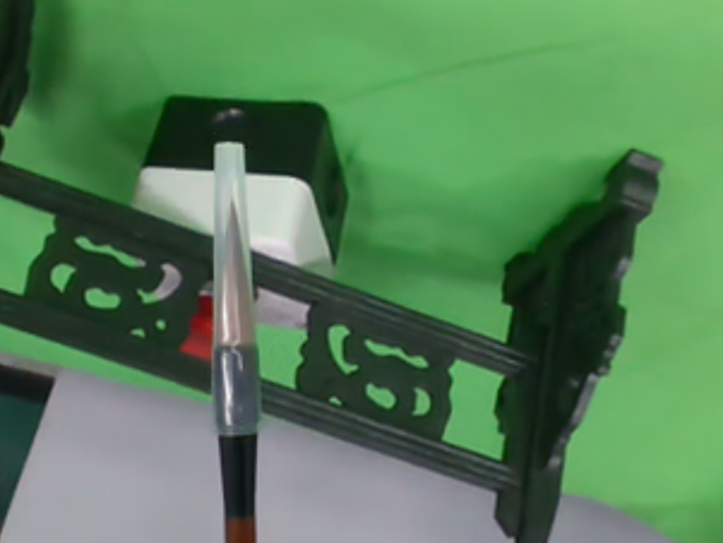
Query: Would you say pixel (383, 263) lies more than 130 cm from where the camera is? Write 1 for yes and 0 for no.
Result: 0
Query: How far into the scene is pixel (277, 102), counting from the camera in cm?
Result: Around 43.6 cm.
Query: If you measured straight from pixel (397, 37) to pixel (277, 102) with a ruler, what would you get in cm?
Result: Around 6.4 cm.
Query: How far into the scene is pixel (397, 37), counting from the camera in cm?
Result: Around 39.4 cm.
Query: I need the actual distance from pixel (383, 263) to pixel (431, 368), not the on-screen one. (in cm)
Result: Around 12.6 cm.
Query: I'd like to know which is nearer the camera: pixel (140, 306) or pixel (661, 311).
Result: Pixel (140, 306).
